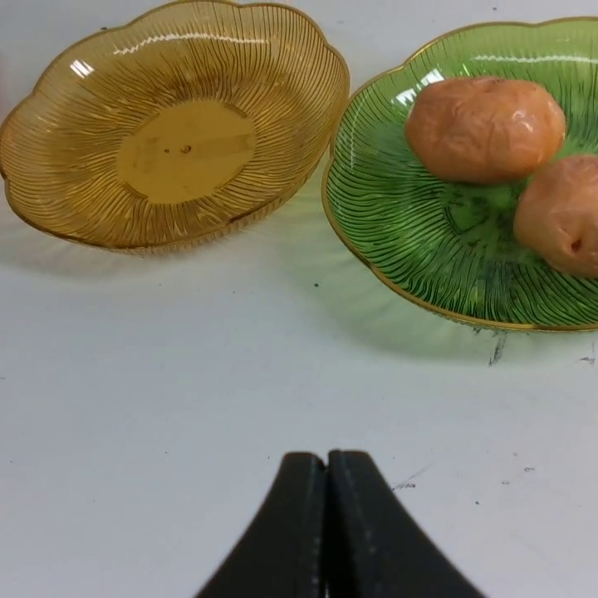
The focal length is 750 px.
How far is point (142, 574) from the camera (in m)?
0.376
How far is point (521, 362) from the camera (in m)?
0.405
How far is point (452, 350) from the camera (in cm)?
41.7
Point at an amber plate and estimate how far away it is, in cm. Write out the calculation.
Location: (164, 135)
Opposite edges: (7, 197), (342, 58)
Size in the image = √((342 − 7)² + (197 − 58)²) = 363 px
True size ≈ 24.2 cm
Distance from the camera = focal length × true size / size in the image = 750 × 24.2 / 363 = 50.0 cm
